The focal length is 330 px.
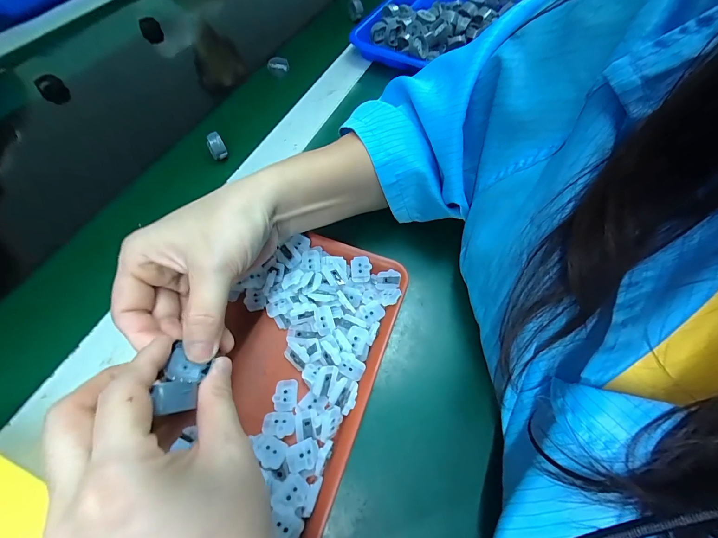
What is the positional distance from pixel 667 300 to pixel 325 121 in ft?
1.218

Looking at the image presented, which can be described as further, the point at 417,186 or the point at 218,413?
the point at 417,186

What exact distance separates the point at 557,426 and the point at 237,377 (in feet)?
0.686

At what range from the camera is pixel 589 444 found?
0.498 feet

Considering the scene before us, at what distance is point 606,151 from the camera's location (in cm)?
16.2

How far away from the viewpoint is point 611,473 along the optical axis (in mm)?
144

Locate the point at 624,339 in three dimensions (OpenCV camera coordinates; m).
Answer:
(0.128, 0.034, 0.159)

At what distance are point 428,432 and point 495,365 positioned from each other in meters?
0.075

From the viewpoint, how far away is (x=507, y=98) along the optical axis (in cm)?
22.0

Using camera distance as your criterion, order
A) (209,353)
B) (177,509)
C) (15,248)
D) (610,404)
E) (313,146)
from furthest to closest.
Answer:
(15,248)
(313,146)
(209,353)
(610,404)
(177,509)

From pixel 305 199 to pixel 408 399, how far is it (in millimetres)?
181

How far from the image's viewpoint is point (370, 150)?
0.846ft

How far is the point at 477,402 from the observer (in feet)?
0.849

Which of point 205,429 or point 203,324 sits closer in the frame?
point 205,429

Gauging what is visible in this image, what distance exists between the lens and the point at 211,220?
7.40 inches

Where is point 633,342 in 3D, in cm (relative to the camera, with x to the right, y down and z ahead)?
(12.9, 3.4, 15.5)

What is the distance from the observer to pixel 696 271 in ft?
0.471

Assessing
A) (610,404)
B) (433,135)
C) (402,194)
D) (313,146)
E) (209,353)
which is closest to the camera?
(610,404)

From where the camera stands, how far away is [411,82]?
29.2 centimetres

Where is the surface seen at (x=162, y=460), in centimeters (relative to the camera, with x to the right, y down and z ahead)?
(-7.5, 7.3, 12.5)

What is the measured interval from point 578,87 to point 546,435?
19.5 centimetres

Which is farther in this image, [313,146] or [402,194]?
[313,146]

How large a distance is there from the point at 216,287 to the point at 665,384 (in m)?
0.230
